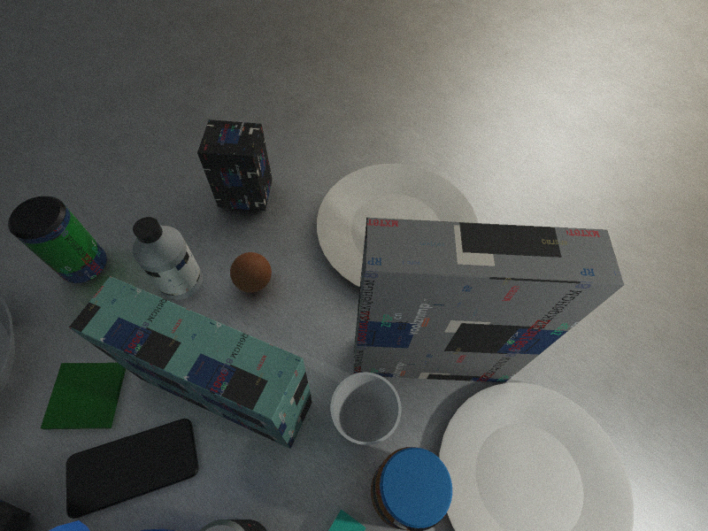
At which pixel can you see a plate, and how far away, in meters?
(533, 465), 0.521 meters

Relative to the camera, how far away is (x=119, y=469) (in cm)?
50.0

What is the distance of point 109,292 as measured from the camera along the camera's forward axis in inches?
16.88

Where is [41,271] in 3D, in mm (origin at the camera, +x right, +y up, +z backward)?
(-455, -8, -635)

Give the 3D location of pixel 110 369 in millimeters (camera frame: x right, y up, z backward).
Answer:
(-312, -133, -559)

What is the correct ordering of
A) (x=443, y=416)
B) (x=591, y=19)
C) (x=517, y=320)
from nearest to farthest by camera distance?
(x=517, y=320)
(x=443, y=416)
(x=591, y=19)

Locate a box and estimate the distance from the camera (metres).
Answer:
(236, 164), 0.612 metres

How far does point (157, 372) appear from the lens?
418 mm

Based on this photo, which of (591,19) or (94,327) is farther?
(591,19)

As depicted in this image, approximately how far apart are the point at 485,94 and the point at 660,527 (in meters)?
0.74

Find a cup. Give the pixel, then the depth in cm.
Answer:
[365,408], 54.8 cm

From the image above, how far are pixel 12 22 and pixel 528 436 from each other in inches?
49.45

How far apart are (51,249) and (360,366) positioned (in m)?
0.41

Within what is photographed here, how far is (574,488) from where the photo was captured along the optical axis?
1.674ft

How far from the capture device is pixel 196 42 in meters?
0.92

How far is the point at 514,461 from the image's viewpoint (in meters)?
0.52

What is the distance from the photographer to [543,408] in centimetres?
54.7

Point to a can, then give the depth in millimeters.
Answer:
(57,238), 543 millimeters

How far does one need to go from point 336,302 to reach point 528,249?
32.9 centimetres

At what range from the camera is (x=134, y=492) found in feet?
1.60

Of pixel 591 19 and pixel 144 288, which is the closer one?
pixel 144 288
